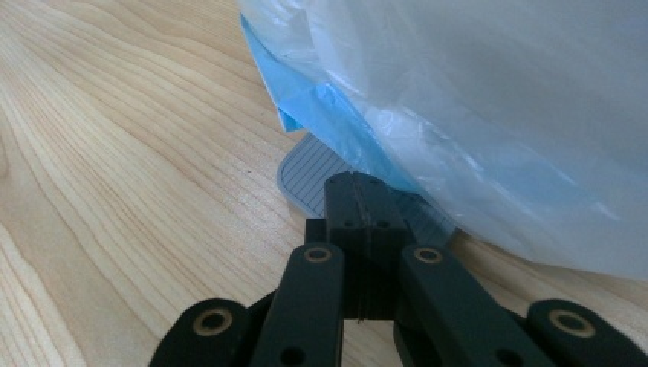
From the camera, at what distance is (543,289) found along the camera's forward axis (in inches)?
4.19

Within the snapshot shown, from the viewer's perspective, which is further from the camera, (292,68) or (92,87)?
(92,87)

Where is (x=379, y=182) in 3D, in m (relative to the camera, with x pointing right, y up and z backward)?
(0.016, 0.000, -0.094)

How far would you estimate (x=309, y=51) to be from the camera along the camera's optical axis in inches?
4.08

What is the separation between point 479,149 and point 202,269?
0.103 m

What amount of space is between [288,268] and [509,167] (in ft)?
0.179

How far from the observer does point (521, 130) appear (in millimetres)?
69

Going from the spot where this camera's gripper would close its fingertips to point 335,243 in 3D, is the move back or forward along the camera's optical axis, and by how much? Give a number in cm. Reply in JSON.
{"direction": "back", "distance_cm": 3.6}

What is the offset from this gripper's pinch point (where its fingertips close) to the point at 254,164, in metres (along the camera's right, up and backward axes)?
(-0.040, 0.015, -0.040)

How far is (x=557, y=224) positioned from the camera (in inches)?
2.88

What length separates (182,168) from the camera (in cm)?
15.5

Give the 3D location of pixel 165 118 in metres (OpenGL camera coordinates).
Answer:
(-0.085, 0.035, -0.178)

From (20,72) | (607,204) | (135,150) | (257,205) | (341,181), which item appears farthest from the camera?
(20,72)

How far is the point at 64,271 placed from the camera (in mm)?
130

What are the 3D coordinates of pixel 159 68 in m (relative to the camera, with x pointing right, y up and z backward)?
(-0.103, 0.072, -0.208)

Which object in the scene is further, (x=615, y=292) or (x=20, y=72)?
(x=20, y=72)

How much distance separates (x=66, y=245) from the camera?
13.7 centimetres

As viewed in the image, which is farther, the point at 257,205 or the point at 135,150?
the point at 135,150

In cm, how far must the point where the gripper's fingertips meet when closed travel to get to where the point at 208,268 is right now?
5.9

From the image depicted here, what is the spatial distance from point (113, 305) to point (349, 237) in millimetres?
98

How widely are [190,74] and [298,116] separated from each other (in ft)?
0.414

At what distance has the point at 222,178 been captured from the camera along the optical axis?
0.149m

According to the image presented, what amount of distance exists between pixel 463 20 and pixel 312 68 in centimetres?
5.7

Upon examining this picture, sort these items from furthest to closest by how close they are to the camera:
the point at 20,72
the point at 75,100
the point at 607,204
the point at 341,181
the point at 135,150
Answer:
the point at 20,72
the point at 75,100
the point at 135,150
the point at 341,181
the point at 607,204

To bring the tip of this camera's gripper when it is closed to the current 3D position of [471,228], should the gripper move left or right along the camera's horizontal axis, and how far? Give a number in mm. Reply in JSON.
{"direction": "right", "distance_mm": 31}

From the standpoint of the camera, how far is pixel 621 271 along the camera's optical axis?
68 millimetres

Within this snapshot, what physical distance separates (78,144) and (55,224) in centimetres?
5.0
